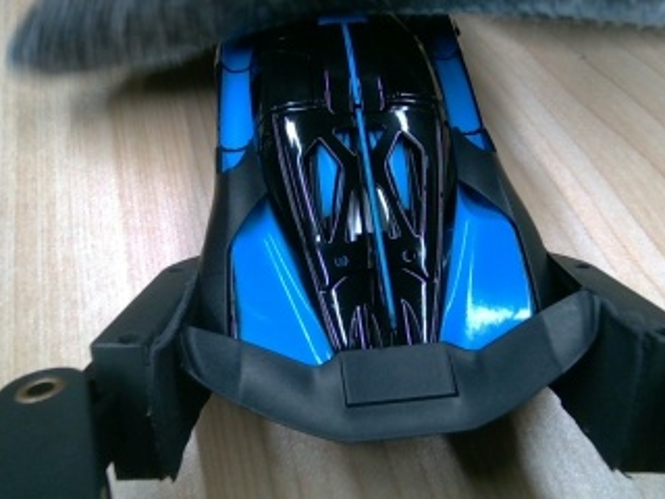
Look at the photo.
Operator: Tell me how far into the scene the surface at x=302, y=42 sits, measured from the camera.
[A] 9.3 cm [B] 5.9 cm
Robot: A
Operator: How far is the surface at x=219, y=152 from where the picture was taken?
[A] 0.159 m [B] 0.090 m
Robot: B
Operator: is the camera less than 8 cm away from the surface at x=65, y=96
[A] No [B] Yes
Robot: A
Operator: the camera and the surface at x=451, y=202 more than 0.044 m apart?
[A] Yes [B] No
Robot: A
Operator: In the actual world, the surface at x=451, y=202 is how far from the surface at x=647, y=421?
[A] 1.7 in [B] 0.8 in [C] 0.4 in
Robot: A
